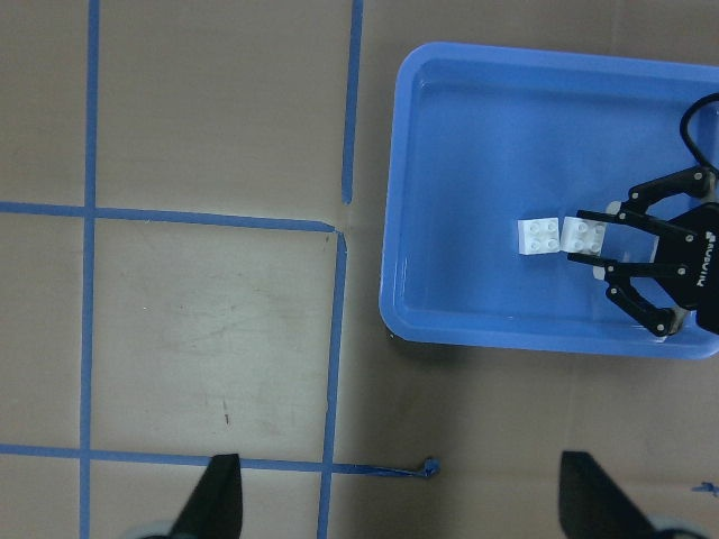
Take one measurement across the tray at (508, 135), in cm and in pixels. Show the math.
True size ≈ 26.3 cm
Edge pixels: (547, 349), (568, 54)
Size in the image = √((568 - 547)² + (349 - 54)²) = 296 px
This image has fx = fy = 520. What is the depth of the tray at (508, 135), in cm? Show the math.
Distance = focal length × true size / size in the image = 520 × 26.3 / 296 = 46.2 cm
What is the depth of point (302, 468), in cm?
51.7
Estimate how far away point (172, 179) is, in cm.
48.8
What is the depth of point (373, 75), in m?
0.482
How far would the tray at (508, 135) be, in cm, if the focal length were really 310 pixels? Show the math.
Distance = focal length × true size / size in the image = 310 × 26.3 / 296 = 27.5 cm
